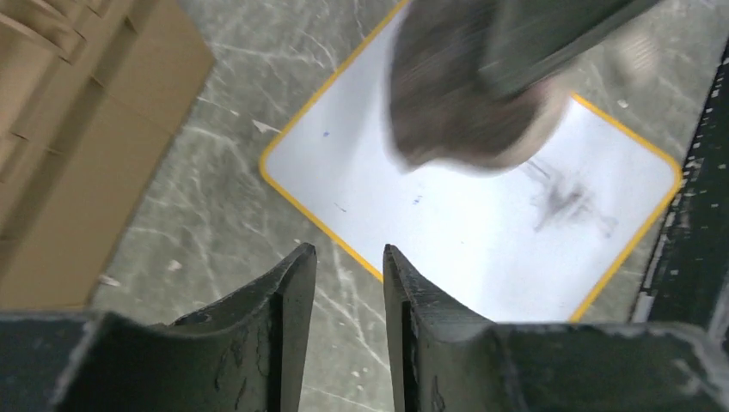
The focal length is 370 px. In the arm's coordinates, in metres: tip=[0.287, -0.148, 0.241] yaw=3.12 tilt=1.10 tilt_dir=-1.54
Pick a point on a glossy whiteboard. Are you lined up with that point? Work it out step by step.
Glossy whiteboard: pixel (520, 236)
Going straight down, the gripper lands at: (381, 274)
Error right in the image ≈ 0.138 m
Error up in the image ≈ 0.037 m
Image right, in the arm's axes = (cos(yaw), sin(yaw)) = (cos(3.12), sin(3.12)) = (-1.000, 0.022)
Image up, in the arm's axes = (-sin(yaw), cos(yaw)) = (-0.022, -1.000)
Move = error right × image right + error up × image up = 0.138 × (-1.000, 0.022) + 0.037 × (-0.022, -1.000) = (-0.139, -0.034) m
Goal = tip + move = (0.287, -0.148) + (-0.139, -0.034) = (0.148, -0.182) m
Length of the move = √((-0.139)² + (-0.034)²) = 0.143 m
Lined up (within 0.02 m)? 0.143 ≥ 0.02, so no
